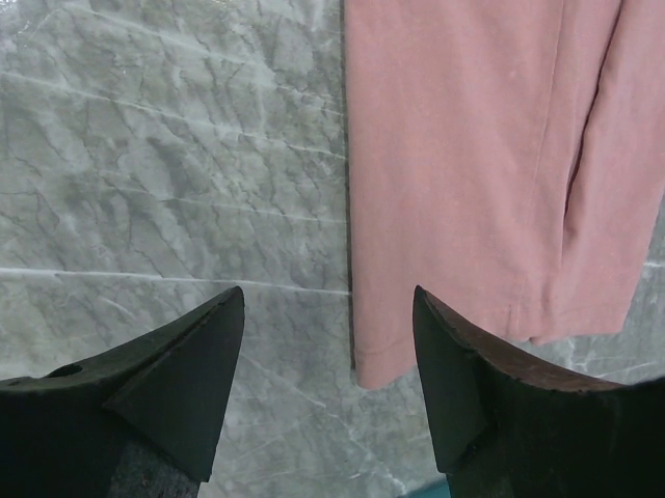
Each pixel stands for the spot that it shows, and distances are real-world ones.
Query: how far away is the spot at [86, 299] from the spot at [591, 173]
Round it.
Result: That's roughly 29 cm.
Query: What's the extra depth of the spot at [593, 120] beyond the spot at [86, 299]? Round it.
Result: About 6 cm.
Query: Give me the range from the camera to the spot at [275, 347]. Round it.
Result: That's 23 cm.
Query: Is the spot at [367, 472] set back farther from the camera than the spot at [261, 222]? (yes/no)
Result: Yes
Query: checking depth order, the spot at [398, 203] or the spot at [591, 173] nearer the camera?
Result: The spot at [398, 203] is nearer the lens.
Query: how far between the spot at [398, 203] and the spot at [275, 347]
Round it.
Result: Around 11 cm.
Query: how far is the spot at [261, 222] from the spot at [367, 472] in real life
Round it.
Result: It comes to 22 cm.
